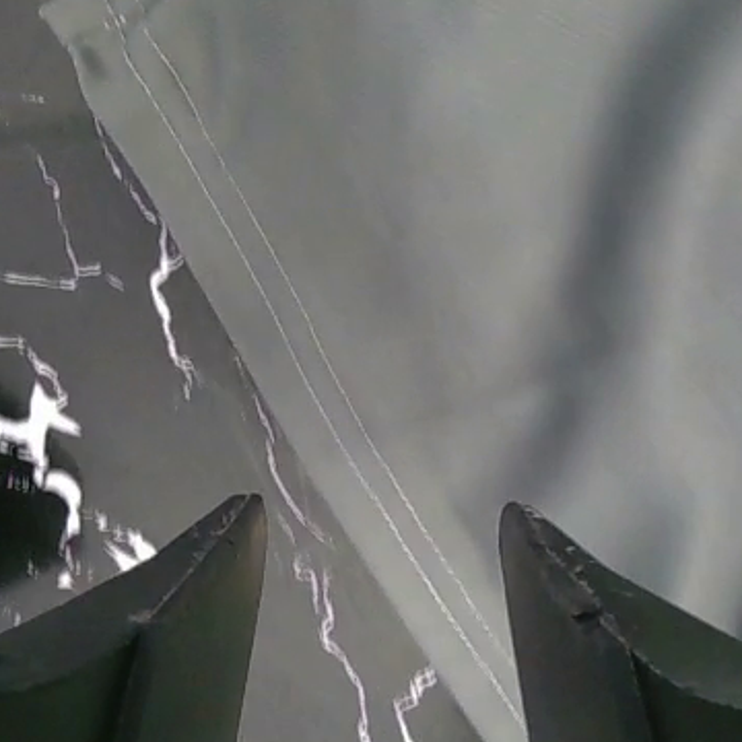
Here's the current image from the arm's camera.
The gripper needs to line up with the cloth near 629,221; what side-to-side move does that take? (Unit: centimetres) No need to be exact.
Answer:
Right by 5 cm
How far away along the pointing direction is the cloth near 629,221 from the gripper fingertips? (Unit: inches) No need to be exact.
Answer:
2 in
